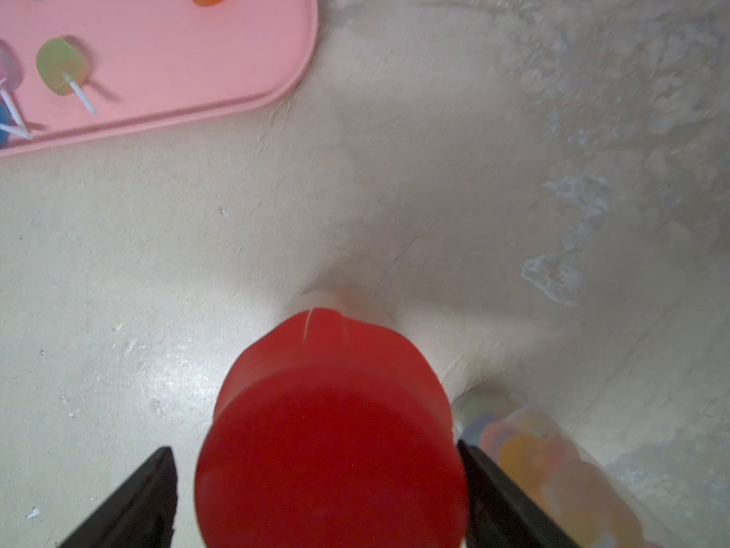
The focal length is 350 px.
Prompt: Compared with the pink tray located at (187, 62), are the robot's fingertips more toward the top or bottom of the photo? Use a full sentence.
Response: The robot's fingertips are closer to the bottom edge than the pink tray located at (187, 62).

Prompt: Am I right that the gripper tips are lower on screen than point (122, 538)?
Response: No.

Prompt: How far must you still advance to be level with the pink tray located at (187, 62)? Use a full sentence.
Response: Moving straight along its axis, the tool tip reaches the level of the pink tray located at (187, 62) after 13.0 cm.

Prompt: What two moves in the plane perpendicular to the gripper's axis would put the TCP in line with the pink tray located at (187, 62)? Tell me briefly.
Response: It's 6.5 cm left and 9.9 cm up.

